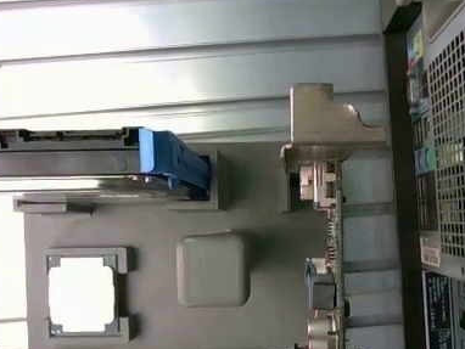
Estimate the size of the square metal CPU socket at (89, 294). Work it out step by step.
True span ≈ 6.0 cm
Endpoints: (88, 248), (91, 336)
Span in the image = √((91 - 88)² + (336 - 248)²) = 88 px
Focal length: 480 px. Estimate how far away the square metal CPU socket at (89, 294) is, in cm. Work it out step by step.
Distance from the camera = focal length × true span / span in the image = 480 × 6.0 / 88 = 32.7 cm
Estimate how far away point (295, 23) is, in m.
0.332
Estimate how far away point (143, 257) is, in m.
0.332
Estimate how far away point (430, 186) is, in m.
0.295
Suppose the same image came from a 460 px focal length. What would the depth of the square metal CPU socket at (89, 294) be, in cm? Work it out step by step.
Distance from the camera = focal length × true span / span in the image = 460 × 6.0 / 88 = 31.4 cm
